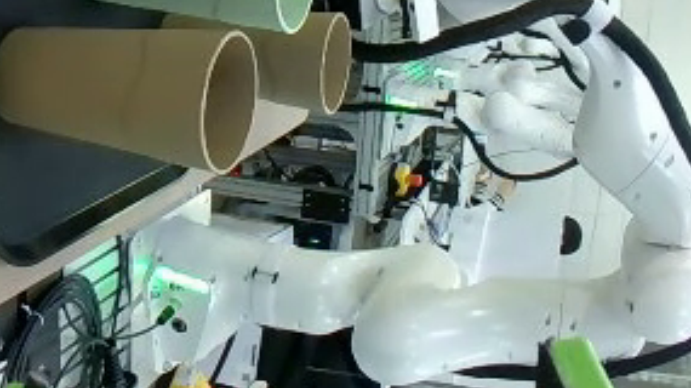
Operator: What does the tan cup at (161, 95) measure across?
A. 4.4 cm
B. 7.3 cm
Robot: B
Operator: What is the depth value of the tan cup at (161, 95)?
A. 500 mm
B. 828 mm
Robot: A
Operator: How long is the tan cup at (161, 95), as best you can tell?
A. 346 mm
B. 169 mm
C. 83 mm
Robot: B
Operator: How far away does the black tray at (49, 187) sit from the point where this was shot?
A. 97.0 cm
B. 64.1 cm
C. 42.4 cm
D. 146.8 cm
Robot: B
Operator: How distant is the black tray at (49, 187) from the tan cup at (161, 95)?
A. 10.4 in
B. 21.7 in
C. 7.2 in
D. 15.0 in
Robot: C
